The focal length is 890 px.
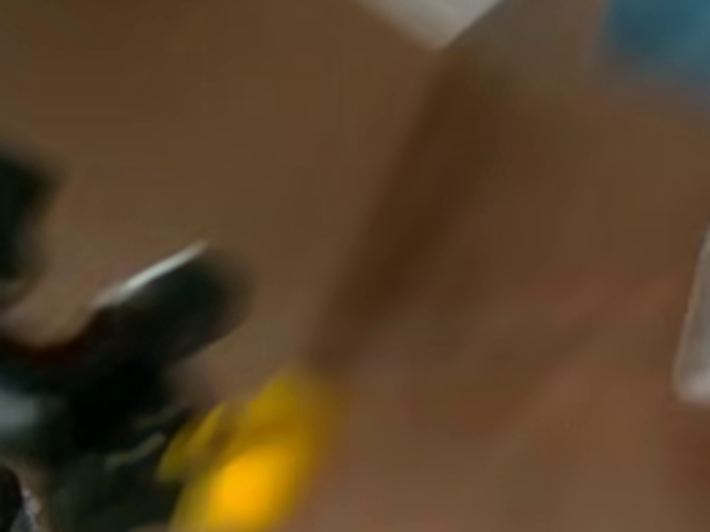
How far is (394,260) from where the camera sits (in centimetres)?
84.4

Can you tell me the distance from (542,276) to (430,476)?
0.137m

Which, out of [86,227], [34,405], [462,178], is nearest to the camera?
[34,405]

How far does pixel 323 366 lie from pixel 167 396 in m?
0.496

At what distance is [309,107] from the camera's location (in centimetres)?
106.9

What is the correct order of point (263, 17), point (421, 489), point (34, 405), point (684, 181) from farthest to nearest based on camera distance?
1. point (263, 17)
2. point (421, 489)
3. point (684, 181)
4. point (34, 405)

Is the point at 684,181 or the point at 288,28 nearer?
the point at 684,181

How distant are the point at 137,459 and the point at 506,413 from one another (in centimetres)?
20.8

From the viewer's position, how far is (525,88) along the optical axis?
2.393ft

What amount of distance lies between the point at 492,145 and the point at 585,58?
130 millimetres

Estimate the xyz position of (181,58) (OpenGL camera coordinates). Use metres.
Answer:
(-0.197, 0.240, -1.035)

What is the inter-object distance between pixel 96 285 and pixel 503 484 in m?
0.642

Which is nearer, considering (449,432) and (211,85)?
(449,432)

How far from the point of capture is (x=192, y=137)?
102.9 centimetres

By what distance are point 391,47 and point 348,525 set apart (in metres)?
0.663

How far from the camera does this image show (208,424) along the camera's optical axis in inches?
15.29

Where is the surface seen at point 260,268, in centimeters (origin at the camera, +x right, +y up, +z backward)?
(-10.3, -0.1, -103.3)

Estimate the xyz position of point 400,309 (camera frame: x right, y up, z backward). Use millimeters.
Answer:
(40, -36, -750)

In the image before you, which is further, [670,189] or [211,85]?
[211,85]

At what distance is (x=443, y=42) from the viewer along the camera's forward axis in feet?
3.662

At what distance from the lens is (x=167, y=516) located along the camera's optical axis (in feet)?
1.251

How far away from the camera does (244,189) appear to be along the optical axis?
1.038 meters

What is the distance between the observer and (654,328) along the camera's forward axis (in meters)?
0.396
